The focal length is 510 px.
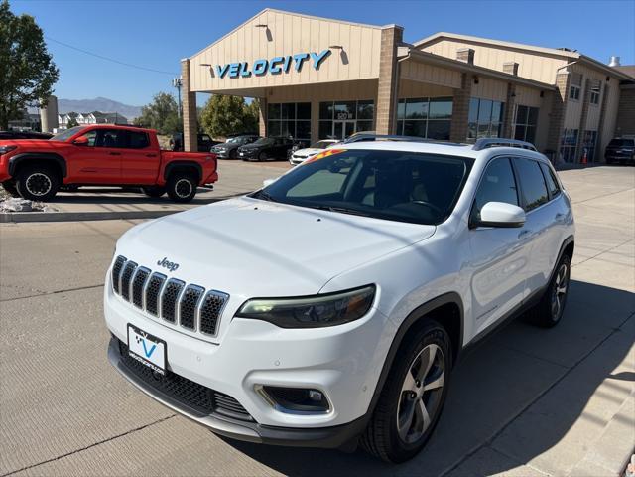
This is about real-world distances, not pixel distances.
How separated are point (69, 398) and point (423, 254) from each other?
2415 millimetres

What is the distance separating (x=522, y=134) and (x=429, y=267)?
3147 cm

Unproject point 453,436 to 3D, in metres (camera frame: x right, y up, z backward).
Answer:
(0.83, -1.20, -3.08)

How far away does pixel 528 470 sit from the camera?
2.79m

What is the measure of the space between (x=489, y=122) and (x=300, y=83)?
11117mm

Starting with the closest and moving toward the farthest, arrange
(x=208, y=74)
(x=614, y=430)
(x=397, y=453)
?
(x=397, y=453) < (x=614, y=430) < (x=208, y=74)

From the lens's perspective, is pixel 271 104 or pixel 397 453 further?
pixel 271 104

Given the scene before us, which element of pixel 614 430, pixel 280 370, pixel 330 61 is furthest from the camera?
pixel 330 61

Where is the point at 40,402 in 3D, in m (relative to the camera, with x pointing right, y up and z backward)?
(-1.74, -1.03, -3.19)

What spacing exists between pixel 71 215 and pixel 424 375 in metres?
8.65

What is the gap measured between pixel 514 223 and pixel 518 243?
0.62m

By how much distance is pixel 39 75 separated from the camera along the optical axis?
105 feet

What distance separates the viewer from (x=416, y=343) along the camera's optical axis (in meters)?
2.54

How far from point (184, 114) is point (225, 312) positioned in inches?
1163

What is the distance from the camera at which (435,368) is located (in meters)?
2.88

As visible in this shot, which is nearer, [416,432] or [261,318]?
[261,318]

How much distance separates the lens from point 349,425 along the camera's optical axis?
2275mm

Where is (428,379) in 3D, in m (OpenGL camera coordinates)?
(0.62, -0.78, -2.83)

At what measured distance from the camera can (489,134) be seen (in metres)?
28.1

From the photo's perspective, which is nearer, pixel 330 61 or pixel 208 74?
pixel 330 61

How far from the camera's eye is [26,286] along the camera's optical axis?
5.39 metres

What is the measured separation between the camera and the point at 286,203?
12.0 feet

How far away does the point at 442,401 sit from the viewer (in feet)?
9.75
